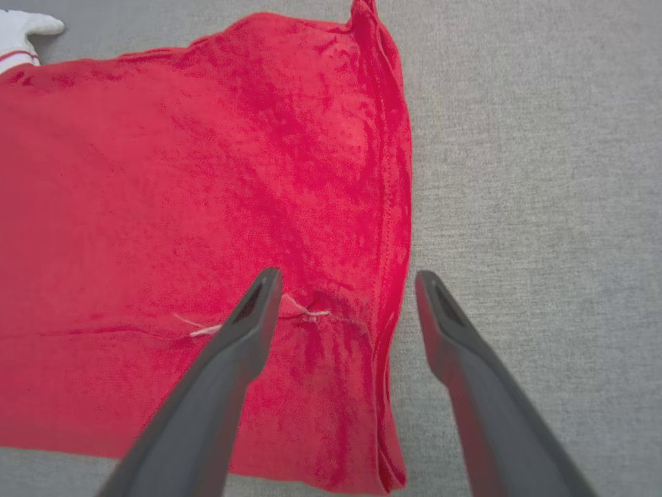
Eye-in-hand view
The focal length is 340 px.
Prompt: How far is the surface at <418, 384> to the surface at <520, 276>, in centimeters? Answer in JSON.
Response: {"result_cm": 6.5}

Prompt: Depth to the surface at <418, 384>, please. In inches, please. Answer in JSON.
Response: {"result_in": 5.7}

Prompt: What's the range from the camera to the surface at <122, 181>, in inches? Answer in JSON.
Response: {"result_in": 7.5}

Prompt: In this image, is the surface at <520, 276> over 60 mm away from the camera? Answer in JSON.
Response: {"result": true}

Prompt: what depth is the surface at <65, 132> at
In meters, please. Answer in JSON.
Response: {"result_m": 0.208}

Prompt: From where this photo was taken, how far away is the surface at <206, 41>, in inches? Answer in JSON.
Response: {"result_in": 7.7}

